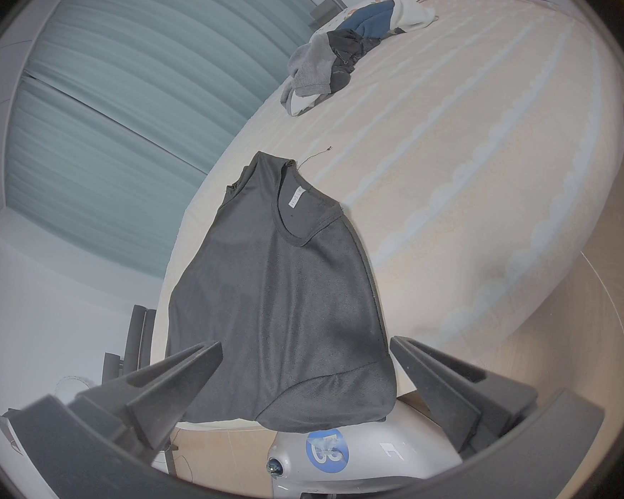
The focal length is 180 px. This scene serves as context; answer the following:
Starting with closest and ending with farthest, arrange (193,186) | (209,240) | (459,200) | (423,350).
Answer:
1. (423,350)
2. (459,200)
3. (209,240)
4. (193,186)

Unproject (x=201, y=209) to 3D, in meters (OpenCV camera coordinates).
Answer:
(-0.512, -0.185, 0.763)

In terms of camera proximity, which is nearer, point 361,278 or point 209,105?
point 361,278

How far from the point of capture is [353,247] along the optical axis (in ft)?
0.546

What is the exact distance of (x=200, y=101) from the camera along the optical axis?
1015 millimetres

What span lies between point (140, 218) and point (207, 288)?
196.9cm

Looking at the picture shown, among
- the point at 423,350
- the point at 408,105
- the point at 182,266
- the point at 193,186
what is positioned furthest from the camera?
the point at 193,186

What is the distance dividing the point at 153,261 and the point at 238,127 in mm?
1908

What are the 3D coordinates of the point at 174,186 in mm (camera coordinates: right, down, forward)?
(-1278, -590, 1408)

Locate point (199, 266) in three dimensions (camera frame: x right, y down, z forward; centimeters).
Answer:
(-29.8, 4.5, 43.8)

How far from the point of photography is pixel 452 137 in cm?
13.6

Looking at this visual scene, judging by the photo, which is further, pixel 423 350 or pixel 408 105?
pixel 408 105

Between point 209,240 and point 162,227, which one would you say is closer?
point 209,240

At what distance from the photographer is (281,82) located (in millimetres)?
1152

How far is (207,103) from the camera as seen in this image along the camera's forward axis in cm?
105.6

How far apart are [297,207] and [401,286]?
6.61 inches

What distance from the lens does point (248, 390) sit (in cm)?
18.4

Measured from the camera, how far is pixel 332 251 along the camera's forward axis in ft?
0.592

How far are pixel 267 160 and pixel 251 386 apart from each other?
0.399 meters

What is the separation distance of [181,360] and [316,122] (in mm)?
408

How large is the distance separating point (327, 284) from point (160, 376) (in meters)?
0.143

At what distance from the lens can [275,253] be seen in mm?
242

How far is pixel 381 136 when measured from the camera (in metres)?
0.201
